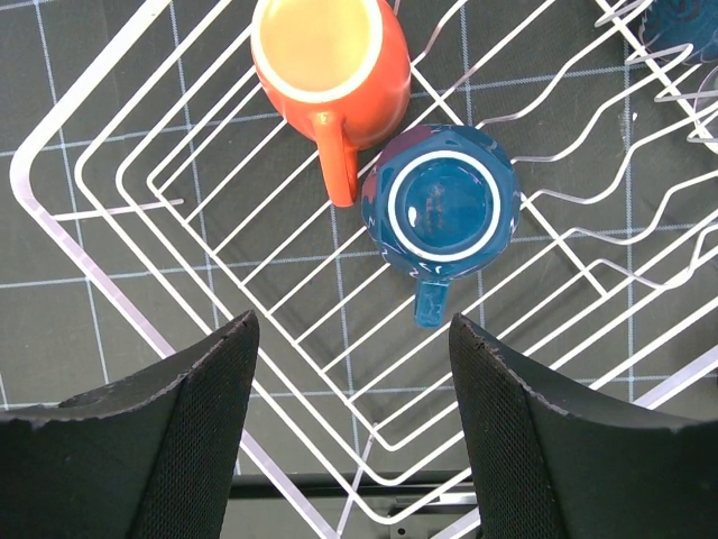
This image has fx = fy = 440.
Q1. A box must be placed so both the blue mug at (440,191) and the orange mug at (332,64) are to its left in the image. Which one should it sit just beside, the orange mug at (332,64) or the blue mug at (440,191)?
A1. The blue mug

Q2. If a gripper meant to grasp the leftmost of the blue mug at (440,191) or the orange mug at (332,64) in the image slipped onto the other one, which did it end up grasping?
A2. The blue mug

